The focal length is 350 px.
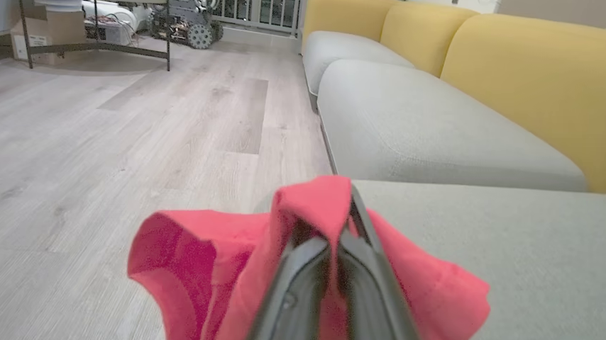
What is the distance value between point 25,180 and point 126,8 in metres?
2.48

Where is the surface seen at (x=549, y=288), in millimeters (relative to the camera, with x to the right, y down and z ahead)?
(280, 136, 394)

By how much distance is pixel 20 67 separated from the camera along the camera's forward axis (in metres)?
2.03

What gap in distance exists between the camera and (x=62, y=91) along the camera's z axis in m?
1.78

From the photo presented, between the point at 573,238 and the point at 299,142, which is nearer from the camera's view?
the point at 573,238

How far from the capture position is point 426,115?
0.97 meters

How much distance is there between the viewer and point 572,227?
516 millimetres

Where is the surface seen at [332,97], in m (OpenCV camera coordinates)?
(0.121, -0.293, 1.423)

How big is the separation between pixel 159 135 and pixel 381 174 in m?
1.03

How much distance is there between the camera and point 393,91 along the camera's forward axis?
1174 mm

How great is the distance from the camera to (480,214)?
52.0cm

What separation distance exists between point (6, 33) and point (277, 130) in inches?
66.26

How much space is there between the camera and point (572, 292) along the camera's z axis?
0.39 m

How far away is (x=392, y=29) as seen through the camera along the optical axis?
255.3 cm

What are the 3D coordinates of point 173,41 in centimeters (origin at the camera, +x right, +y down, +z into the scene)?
(-116.8, -116.6, 323.5)

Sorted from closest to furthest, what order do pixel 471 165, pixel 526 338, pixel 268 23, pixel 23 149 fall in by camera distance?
pixel 526 338 → pixel 471 165 → pixel 23 149 → pixel 268 23

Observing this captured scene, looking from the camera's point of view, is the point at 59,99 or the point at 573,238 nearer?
the point at 573,238

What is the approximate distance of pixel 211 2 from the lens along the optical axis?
319.7cm

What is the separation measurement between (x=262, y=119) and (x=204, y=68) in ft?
3.37

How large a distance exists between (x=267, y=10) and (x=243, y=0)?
0.938 ft

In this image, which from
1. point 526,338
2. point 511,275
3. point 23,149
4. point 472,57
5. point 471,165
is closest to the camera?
point 526,338

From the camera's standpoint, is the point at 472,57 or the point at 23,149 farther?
the point at 472,57

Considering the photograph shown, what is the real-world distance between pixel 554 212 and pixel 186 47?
315.4 centimetres
